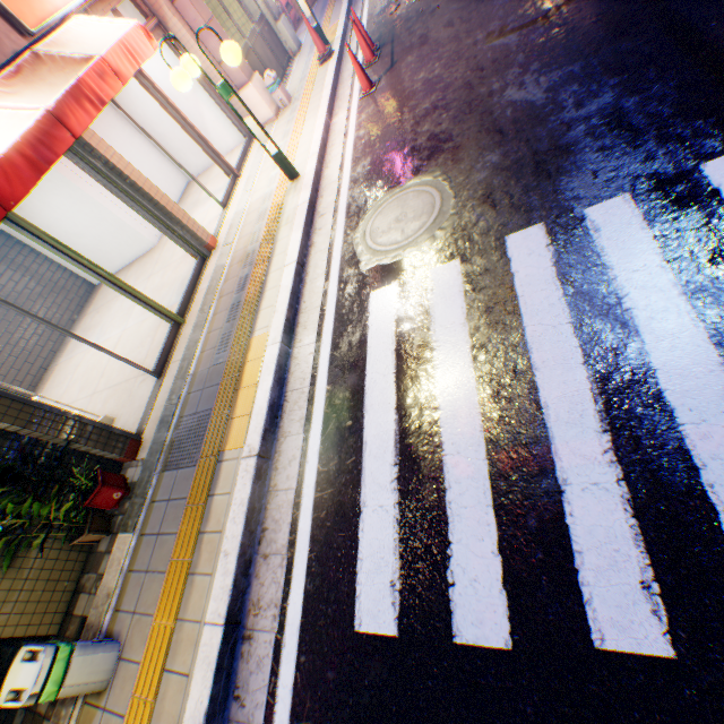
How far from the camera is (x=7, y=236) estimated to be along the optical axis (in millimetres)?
8969

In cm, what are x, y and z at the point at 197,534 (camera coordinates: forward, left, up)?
(353, 161, -168)

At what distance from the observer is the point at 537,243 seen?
3283 millimetres

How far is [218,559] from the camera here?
10.6 ft

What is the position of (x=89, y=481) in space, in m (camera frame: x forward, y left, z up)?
(4.08, 3.06, -1.34)

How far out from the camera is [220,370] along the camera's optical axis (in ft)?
15.6

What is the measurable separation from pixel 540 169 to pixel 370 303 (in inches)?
86.9

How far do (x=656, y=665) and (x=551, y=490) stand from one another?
0.89 meters

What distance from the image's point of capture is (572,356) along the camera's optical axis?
8.68 feet

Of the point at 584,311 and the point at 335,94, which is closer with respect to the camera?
the point at 584,311

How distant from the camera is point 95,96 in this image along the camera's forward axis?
14.1ft

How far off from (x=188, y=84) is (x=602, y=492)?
21.9 ft

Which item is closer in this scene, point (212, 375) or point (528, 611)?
point (528, 611)

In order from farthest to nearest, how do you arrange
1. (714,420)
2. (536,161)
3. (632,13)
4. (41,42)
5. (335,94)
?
(335,94) > (41,42) > (632,13) > (536,161) > (714,420)

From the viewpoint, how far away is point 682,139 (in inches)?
118

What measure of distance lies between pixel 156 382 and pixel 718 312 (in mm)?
6327

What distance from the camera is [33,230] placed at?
14.8 ft

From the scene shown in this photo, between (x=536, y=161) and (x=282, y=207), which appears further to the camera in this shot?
(x=282, y=207)

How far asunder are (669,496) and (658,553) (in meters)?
0.31

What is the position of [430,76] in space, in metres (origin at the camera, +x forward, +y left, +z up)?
(6.04, -1.14, 4.76)

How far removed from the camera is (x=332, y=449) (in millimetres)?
3420

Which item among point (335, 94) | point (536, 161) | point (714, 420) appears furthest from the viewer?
point (335, 94)

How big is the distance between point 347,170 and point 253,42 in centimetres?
650
